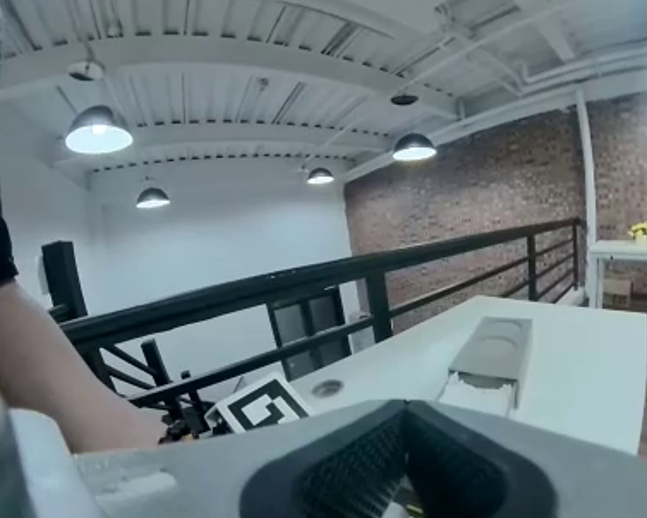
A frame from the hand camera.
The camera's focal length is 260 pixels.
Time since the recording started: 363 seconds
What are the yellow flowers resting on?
The yellow flowers are on the white table by the brick wall.
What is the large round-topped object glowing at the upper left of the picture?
It is a hanging pendant lamp that is switched on.
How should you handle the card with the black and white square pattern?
Hold it gently by its edges so that it doesn't bend and the pattern stays clean.
From the box at pixel (491,345), how far is the point at pixel (596,361)?
about 0.7 ft
The point at pixel (596,361) is it farther from camera than the spot at pixel (586,424)? Yes or no?
yes
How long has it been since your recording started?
It has been 363 seconds since the recording started.
